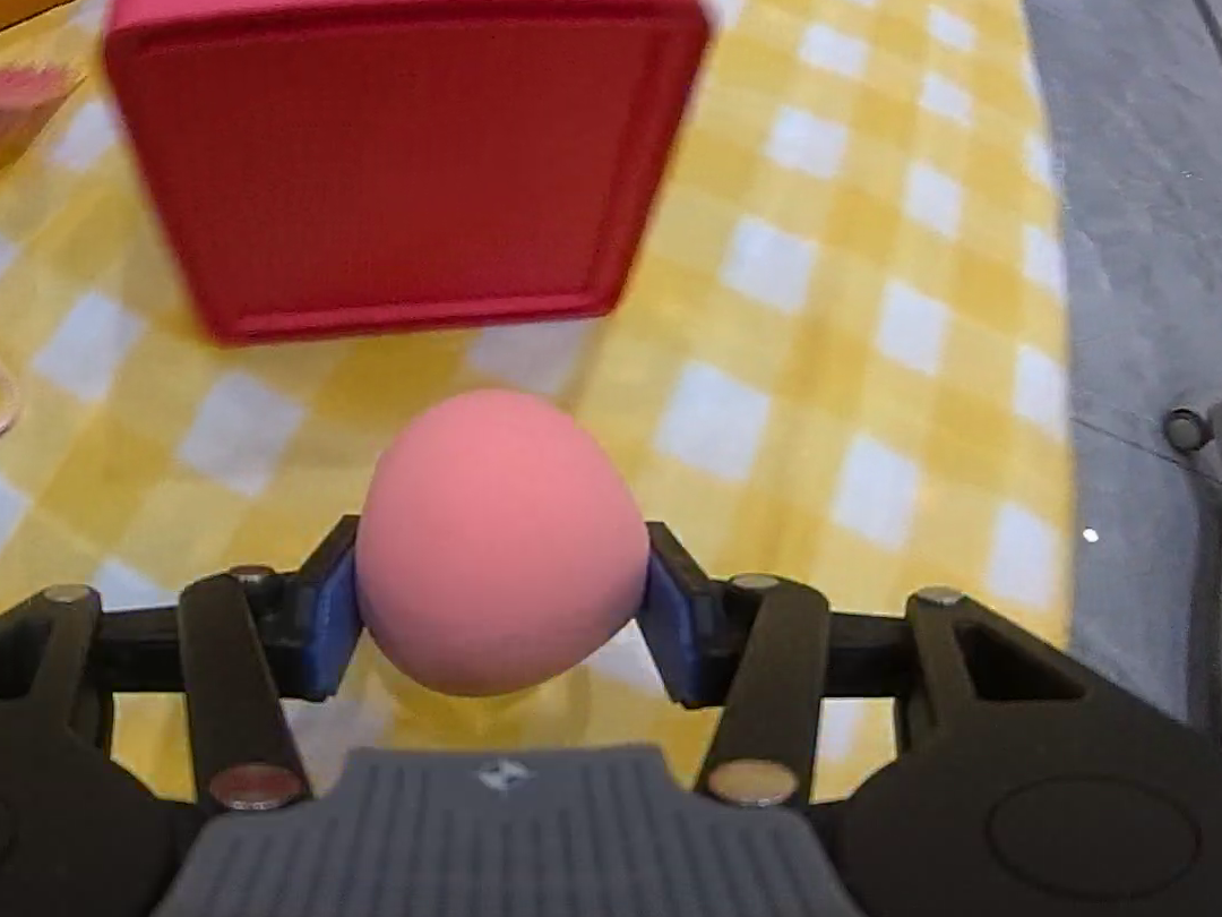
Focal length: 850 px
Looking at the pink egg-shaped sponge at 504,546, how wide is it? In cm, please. 4.6 centimetres
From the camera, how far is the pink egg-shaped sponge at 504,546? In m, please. 0.120 metres
